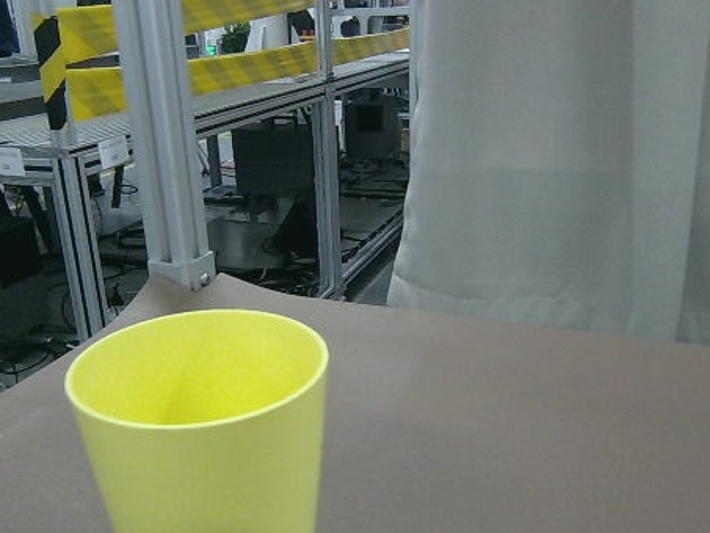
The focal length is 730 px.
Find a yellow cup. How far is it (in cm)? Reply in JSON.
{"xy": [199, 406], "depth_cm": 26.5}
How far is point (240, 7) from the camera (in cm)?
181.5
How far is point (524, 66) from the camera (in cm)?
96.2
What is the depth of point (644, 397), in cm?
36.7
